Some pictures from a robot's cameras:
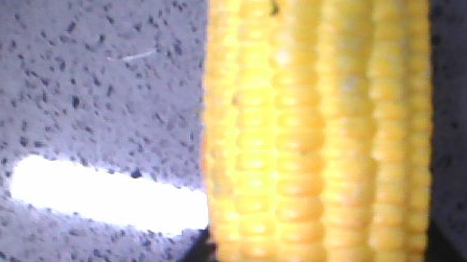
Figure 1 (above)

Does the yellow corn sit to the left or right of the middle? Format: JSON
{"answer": "right"}

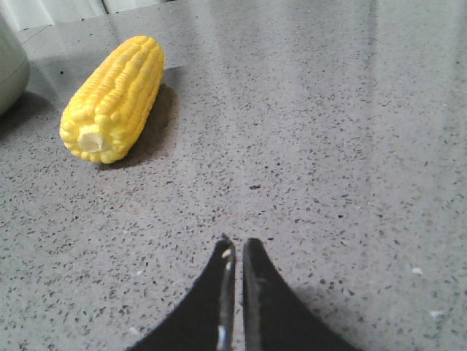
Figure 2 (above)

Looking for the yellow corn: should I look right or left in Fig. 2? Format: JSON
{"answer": "left"}

